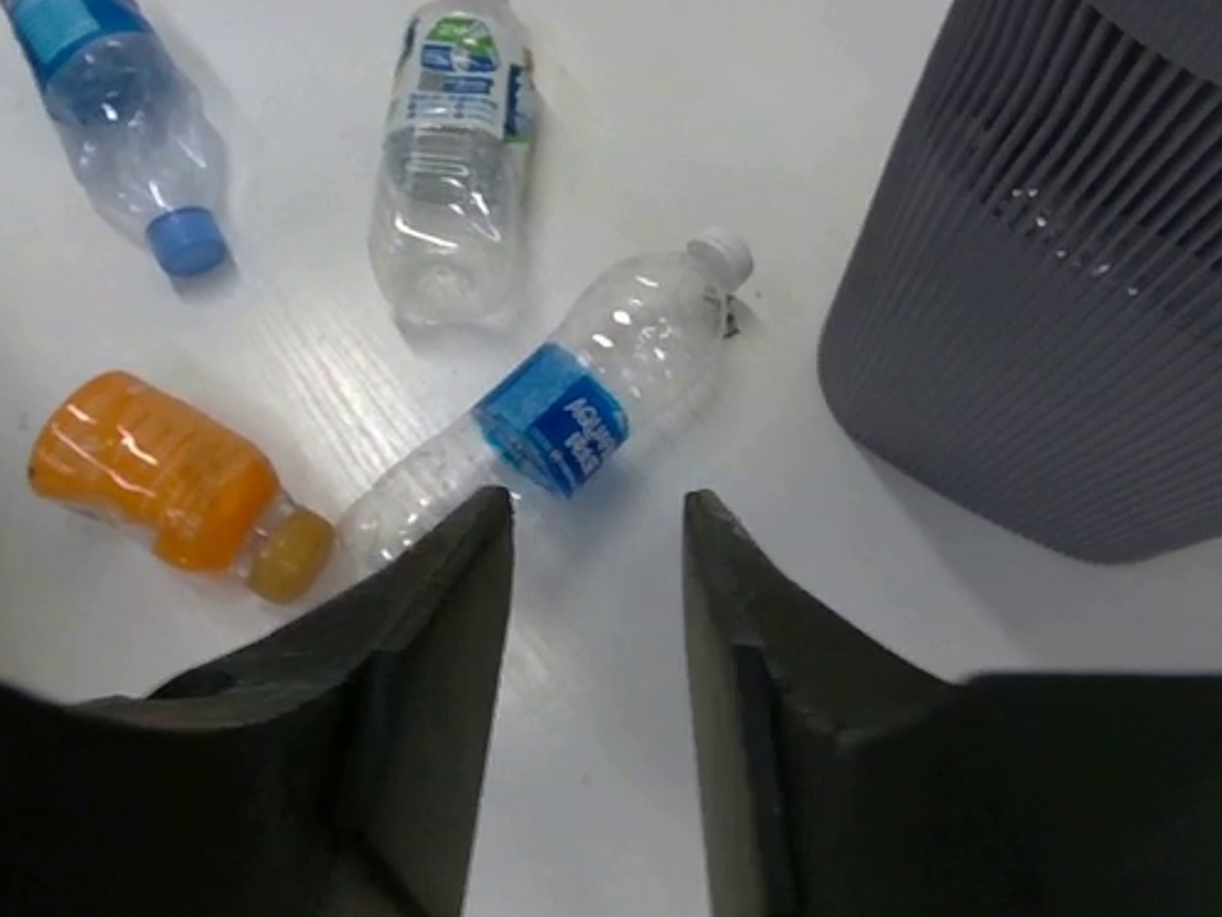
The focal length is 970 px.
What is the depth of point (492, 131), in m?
0.455
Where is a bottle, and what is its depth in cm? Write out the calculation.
Location: (148, 153)
Edge pixels: (53, 117), (169, 56)
Size in the image = sqrt((169 - 53)^2 + (117 - 56)^2) = 131 px
Physical size: about 6.4 cm
Depth = focal length * physical size / size in the image = 970 * 6.4 / 131 = 47.4 cm
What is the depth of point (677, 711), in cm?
41.0
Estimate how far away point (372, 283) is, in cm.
48.7
